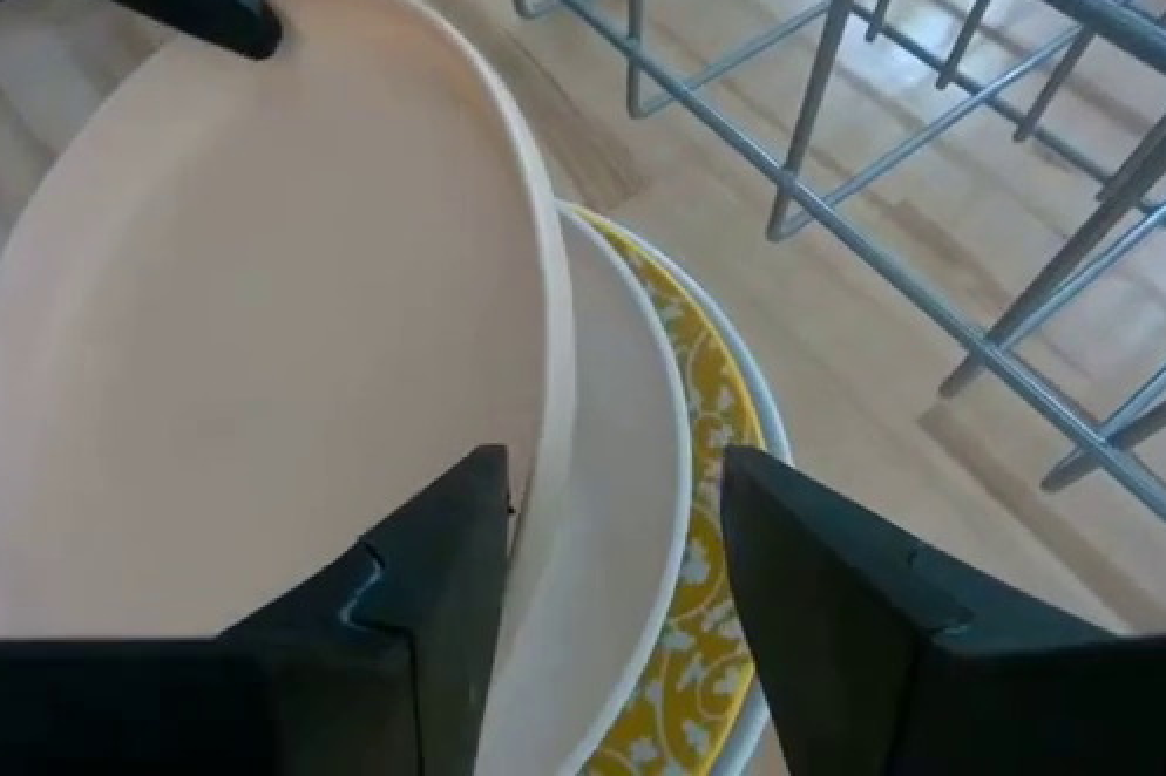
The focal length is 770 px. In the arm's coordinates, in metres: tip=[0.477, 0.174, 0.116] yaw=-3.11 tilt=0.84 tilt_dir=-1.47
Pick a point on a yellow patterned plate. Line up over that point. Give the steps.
Yellow patterned plate: at (679, 716)
Where the gripper would land: (642, 569)
Gap right in the picture: about 0.007 m
Gap up in the picture: about -0.028 m
Picture right, in the arm's axes = (cos(yaw), sin(yaw)) = (cos(-3.11), sin(-3.11)) = (-1.000, -0.032)
Picture up, in the arm's axes = (-sin(yaw), cos(yaw)) = (0.032, -1.000)
Move = gap right * picture right + gap up * picture up = 0.007 * (-1.000, -0.032) + (-0.028) * (0.032, -1.000) = (-0.008, 0.028) m
Goal = tip + move = (0.477, 0.174) + (-0.008, 0.028) = (0.469, 0.202) m
Distance to move = sqrt((-0.008)^2 + 0.028^2) = 0.029 m
Lined up already (within 0.02 m)? 0.029 >= 0.02, so no
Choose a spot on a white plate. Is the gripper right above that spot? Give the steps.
White plate: at (568, 666)
Where the gripper would land: (642, 569)
Gap right in the picture: about -0.017 m
Gap up in the picture: about -0.019 m
Picture right, in the arm's axes = (cos(yaw), sin(yaw)) = (cos(-3.11), sin(-3.11)) = (-1.000, -0.032)
Picture up, in the arm's axes = (-sin(yaw), cos(yaw)) = (0.032, -1.000)
Move = gap right * picture right + gap up * picture up = -0.017 * (-1.000, -0.032) + (-0.019) * (0.032, -1.000) = (0.016, 0.020) m
Goal = tip + move = (0.477, 0.174) + (0.016, 0.020) = (0.493, 0.194) m
Distance to move = sqrt(0.016^2 + 0.020^2) = 0.026 m
Lined up (within 0.02 m)? 0.026 >= 0.02, so no
